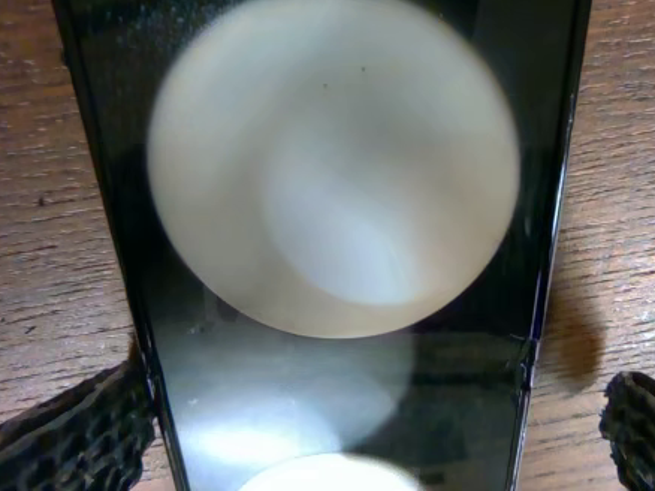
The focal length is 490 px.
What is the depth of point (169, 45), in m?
0.07
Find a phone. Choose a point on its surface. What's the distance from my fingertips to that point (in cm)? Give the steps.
Where the fingertips would meet: pixel (386, 394), depth ≈ 9.5 cm
Phone: pixel (409, 398), depth ≈ 9.6 cm
Forward = object depth - fingertip depth = 9.6 - 9.5 = 0.1 cm
Right of the fingertips ≈ 0.4 cm
Down from the fingertips ≈ 0.1 cm
Distance = √(forward² + right² + down²) = √(0.1² + 0.4² + 0.1²) = 0.4 cm
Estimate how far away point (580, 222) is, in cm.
8.8
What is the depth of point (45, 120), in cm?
7.6
